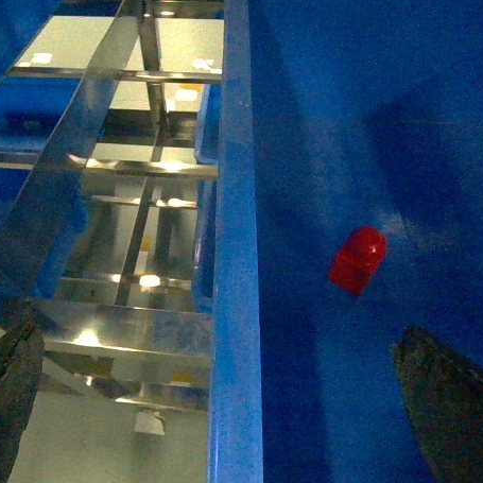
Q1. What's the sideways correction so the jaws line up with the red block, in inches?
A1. right: 5.0 inches

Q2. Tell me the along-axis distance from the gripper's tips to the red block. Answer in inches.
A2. 8.0 inches

